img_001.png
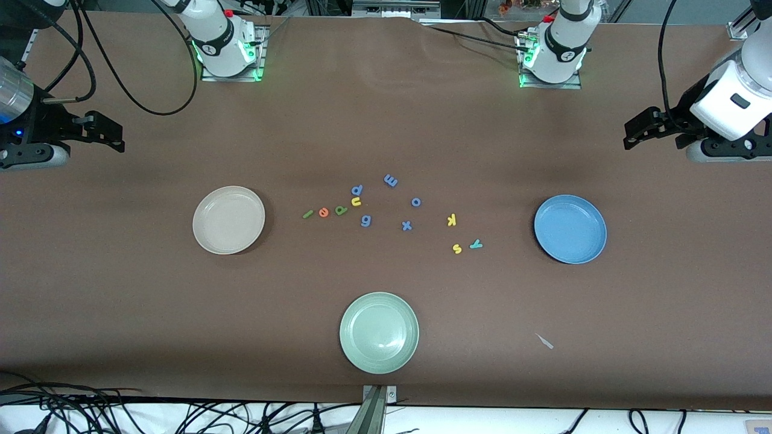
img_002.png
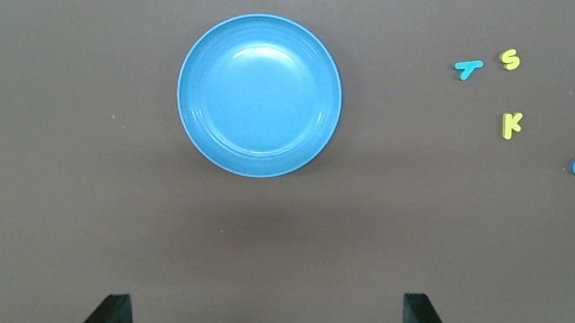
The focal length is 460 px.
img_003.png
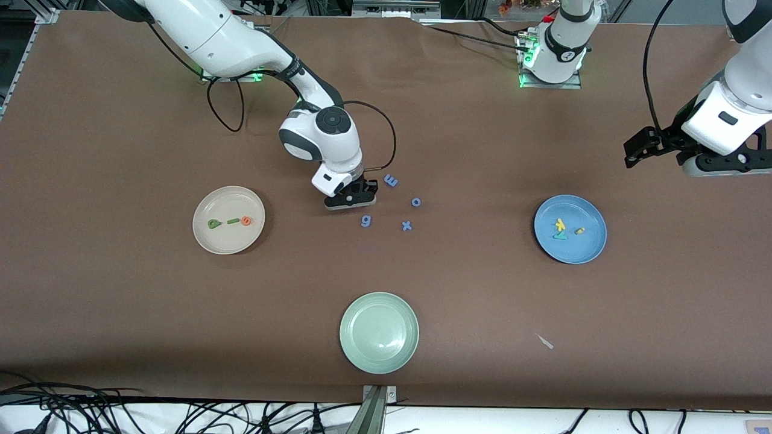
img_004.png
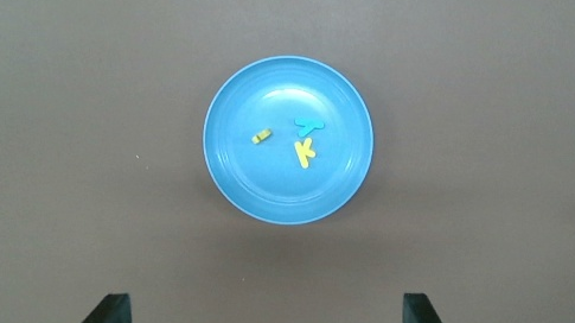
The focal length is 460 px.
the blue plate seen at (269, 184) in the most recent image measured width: 198 mm
